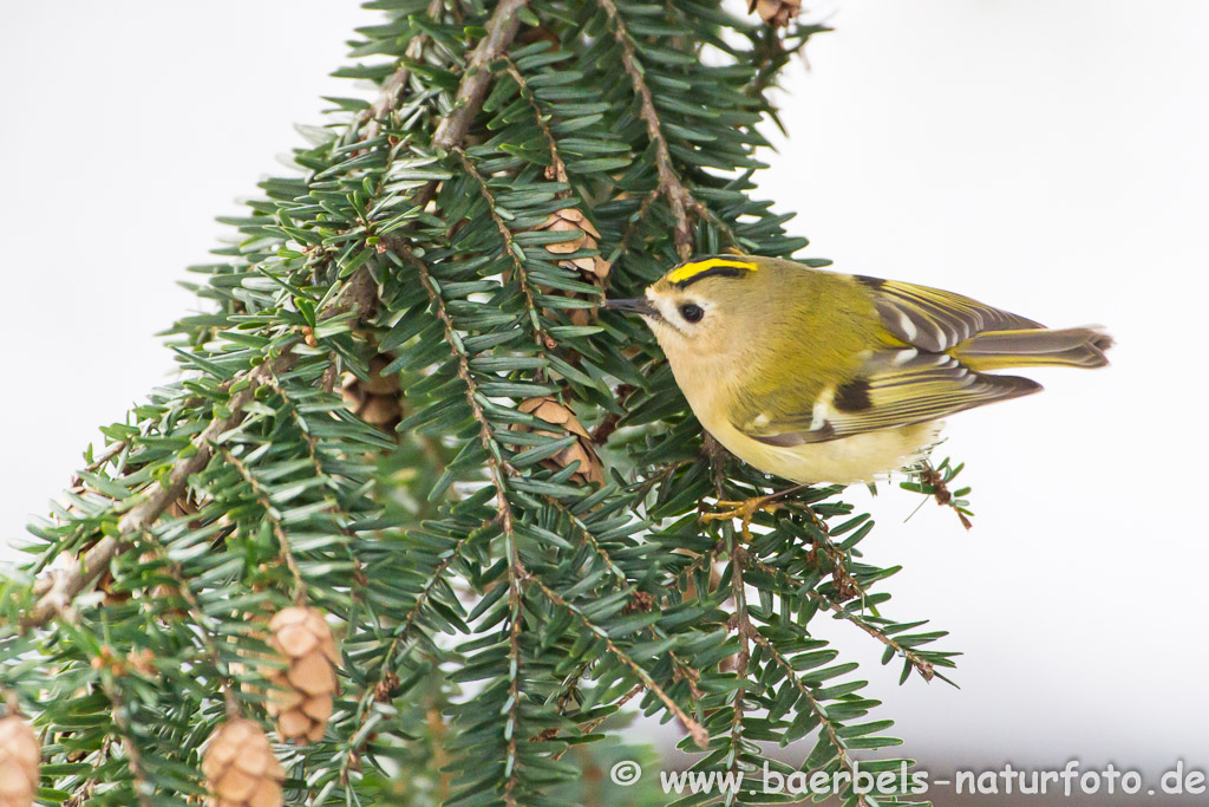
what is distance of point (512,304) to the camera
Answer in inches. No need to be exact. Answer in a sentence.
From the viewpoint of this photo, point (512,304) is 11 in away.

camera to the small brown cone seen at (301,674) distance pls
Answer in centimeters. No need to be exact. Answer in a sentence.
The small brown cone seen at (301,674) lies at roughly 21 cm from the camera.

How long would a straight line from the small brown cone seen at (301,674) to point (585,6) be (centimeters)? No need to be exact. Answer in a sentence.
As the crow flies, the small brown cone seen at (301,674) to point (585,6) is 16 cm.

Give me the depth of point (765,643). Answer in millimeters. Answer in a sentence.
The estimated depth of point (765,643) from the camera is 272 mm.

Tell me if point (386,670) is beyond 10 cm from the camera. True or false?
True.

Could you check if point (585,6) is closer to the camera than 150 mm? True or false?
False.

